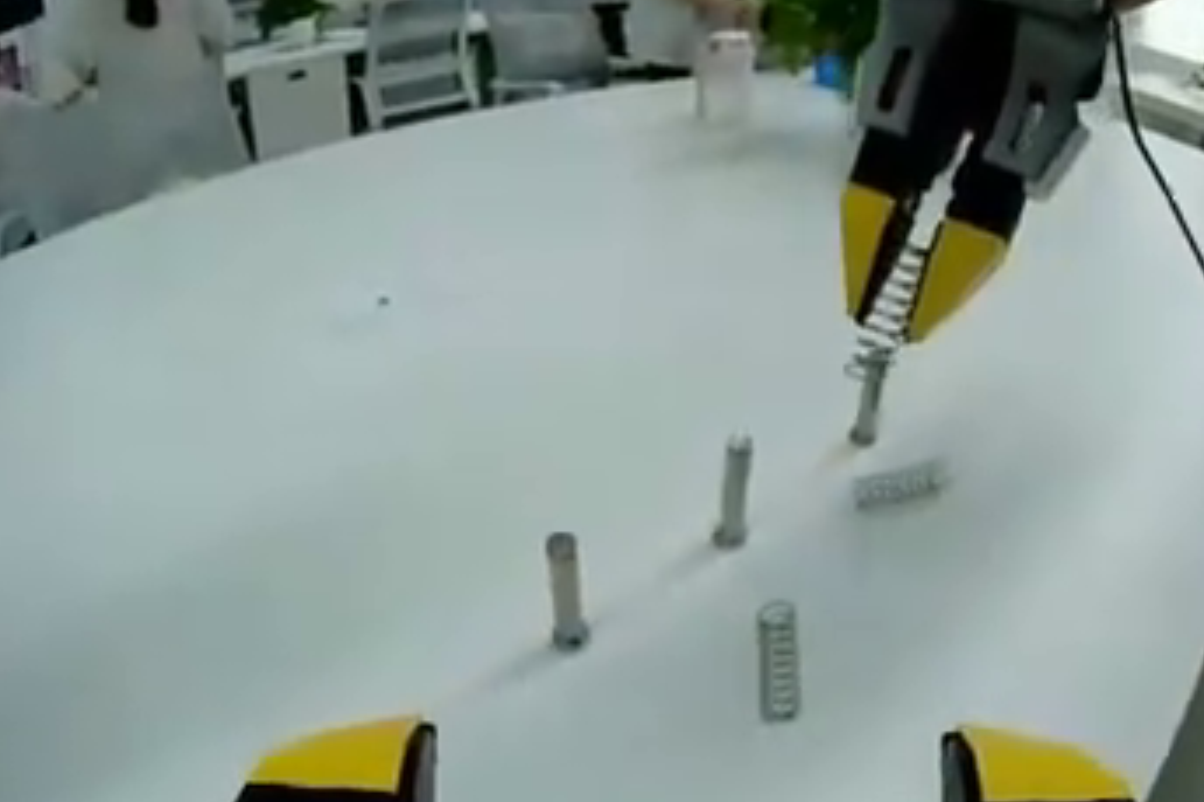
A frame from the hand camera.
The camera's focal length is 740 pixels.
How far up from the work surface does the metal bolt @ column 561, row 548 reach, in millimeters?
Approximately 58 millimeters

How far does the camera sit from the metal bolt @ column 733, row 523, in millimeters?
Approximately 342 millimeters

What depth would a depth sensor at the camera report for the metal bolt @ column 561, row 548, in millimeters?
Approximately 262 millimeters

